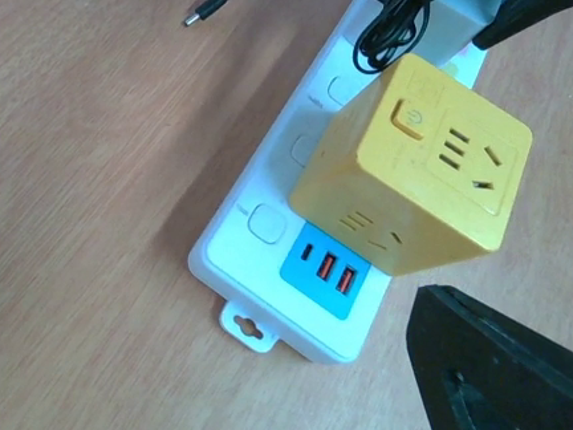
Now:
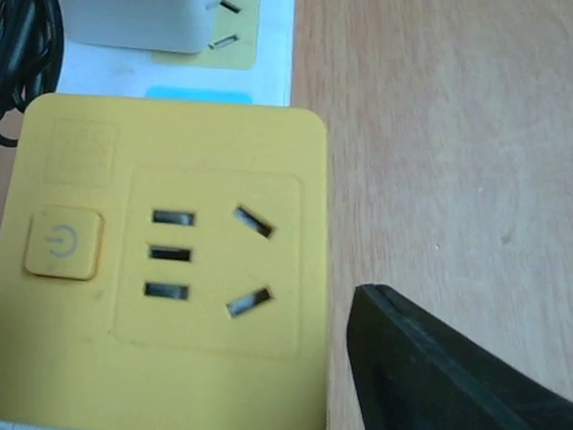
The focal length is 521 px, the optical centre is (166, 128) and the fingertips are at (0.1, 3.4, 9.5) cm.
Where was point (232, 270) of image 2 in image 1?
[479, 169]
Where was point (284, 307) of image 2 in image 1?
[496, 194]
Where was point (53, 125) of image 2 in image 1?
[414, 69]
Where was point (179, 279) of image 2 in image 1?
[456, 160]
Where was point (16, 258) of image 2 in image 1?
[388, 112]
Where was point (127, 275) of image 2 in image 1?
[434, 146]
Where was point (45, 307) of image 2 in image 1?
[397, 139]
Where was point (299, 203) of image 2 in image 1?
[513, 159]
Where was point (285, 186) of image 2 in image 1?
[509, 150]
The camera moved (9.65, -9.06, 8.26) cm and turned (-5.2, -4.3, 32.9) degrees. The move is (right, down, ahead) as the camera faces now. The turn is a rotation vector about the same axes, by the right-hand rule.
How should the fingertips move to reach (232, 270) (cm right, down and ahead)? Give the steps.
Same point in image 1: (479, 169)
Lens distortion: small
Without the rotation = (479, 169) rotated by (5.2, 4.3, -32.9) degrees = (494, -74)
Shift in y = -74 - 270 = -344 px
Pixels from centre = -74 - 128 = -202 px
Depth = (focal length · move down - pixels from centre · move ahead) / shift = (521 · (-9.06) - (-202) · 8.26) / (-344) = (-4720.26 - (-1668.52)) / (-344) = -3051.74 / (-344) = 8.9 cm
Right of the camera = (x - centre x) · depth / focal length = (232 - 166) · 8.9 / 521 = 1.1 cm
Down from the camera = (y - centre y) · depth / focal length = (270 - 128) · 8.9 / 521 = 2.4 cm
From the fingertips = (right, down, depth) - fingertips = (1.1, 2.4, 8.9) - (0.1, 3.4, 9.5) = (1.0, -1.0, -0.6) cm
Between the fingers? maybe
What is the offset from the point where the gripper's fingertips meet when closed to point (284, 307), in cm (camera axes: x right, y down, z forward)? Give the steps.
Same point in image 1: (496, 194)
Lens distortion: small
Without the rotation = (496, 194) rotated by (5.2, 4.3, -32.9) degrees = (523, -61)
Shift in y = -61 - 307 = -368 px
Pixels from centre = -61 - 128 = -189 px
Depth = (focal length · move down - pixels from centre · move ahead) / shift = (521 · (-9.06) - (-189) · 8.26) / (-368) = (-4720.26 - (-1561.14)) / (-368) = -3159.12 / (-368) = 8.6 cm
Right of the camera = (x - centre x) · depth / focal length = (284 - 166) · 8.6 / 521 = 1.9 cm
Down from the camera = (y - centre y) · depth / focal length = (307 - 128) · 8.6 / 521 = 3.0 cm
From the fingertips = (right, down, depth) - fingertips = (1.9, 3.0, 8.6) - (0.1, 3.4, 9.5) = (1.8, -0.4, -0.9) cm
Between the fingers? yes
